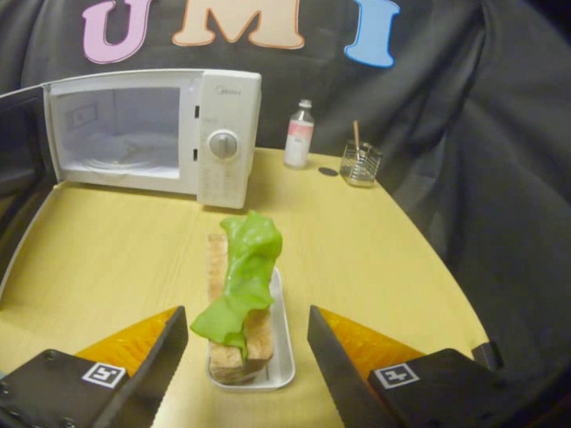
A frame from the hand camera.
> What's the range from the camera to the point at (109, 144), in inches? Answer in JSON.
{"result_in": 16.4}
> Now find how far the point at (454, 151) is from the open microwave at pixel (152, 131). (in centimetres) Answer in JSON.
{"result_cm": 92.6}
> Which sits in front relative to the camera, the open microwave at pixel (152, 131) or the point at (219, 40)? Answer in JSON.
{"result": "open microwave at pixel (152, 131)"}
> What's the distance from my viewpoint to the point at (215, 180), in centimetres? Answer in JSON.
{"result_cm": 39.2}
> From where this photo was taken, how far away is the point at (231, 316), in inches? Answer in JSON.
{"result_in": 5.8}
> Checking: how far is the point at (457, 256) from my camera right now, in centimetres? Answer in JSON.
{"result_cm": 76.0}
